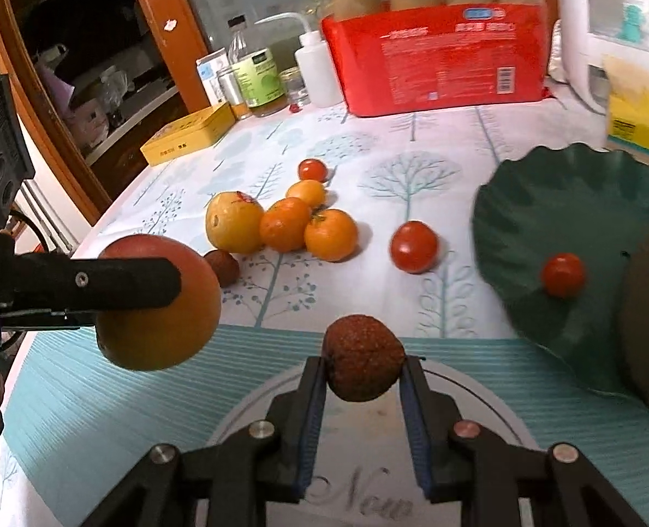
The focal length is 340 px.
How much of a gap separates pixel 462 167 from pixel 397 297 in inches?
6.32

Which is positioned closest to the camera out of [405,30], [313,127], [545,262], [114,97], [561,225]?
[545,262]

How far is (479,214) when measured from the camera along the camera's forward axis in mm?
209

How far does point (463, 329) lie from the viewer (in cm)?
18.4

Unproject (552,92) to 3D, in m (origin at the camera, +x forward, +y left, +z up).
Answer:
(0.366, -0.331, 0.266)

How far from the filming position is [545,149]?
23.4 cm

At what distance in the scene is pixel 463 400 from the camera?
155mm

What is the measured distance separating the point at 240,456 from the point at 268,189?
324 mm

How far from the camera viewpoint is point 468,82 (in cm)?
35.0

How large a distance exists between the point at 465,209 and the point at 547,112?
0.803 feet

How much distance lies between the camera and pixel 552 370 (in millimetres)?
146

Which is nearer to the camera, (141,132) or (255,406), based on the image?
(255,406)

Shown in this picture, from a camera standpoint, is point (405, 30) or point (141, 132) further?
point (141, 132)

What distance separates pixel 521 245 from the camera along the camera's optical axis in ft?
0.647

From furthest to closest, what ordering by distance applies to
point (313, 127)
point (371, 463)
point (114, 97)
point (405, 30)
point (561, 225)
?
point (114, 97) > point (313, 127) > point (405, 30) > point (561, 225) > point (371, 463)

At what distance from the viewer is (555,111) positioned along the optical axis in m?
0.327

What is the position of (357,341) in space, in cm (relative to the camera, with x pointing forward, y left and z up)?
(10.9, -1.1, -2.6)

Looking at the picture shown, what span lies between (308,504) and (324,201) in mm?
238

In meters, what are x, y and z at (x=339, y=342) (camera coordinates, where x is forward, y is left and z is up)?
(0.111, -0.005, -0.027)

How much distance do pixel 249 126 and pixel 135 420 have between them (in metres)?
0.498

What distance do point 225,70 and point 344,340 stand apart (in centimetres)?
60.0

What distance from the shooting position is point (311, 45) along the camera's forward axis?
43.7cm

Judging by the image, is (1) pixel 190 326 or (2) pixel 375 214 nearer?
(1) pixel 190 326
